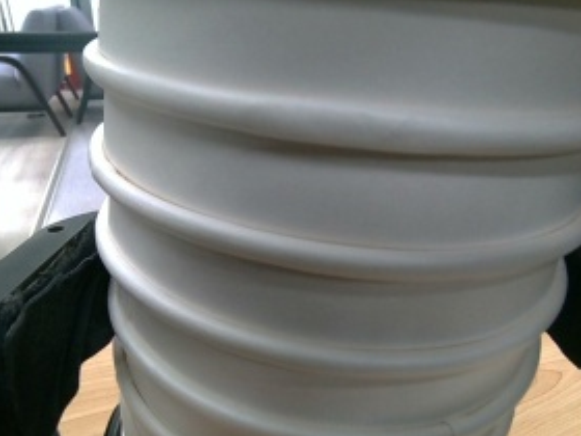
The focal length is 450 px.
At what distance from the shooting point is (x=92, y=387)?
0.293 meters

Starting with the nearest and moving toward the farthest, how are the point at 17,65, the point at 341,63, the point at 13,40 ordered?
the point at 341,63, the point at 13,40, the point at 17,65

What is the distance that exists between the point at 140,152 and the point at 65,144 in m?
3.082

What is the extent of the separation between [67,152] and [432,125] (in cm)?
294.8

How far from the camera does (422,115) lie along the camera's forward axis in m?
0.042

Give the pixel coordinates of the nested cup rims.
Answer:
(337, 287)

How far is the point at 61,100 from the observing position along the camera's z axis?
332.1cm

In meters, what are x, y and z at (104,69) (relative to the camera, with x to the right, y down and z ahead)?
(-0.022, -0.017, 0.052)

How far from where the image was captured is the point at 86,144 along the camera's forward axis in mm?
2788

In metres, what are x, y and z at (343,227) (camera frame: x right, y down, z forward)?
(0.005, 0.001, 0.047)

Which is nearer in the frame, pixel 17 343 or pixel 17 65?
pixel 17 343

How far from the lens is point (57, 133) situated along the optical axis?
2953mm

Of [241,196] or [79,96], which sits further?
[79,96]

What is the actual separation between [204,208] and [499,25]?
3.4 cm

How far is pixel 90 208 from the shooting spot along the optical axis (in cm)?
200.2

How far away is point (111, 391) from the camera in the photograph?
291 mm

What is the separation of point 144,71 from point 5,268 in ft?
0.144

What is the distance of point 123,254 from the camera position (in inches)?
2.40
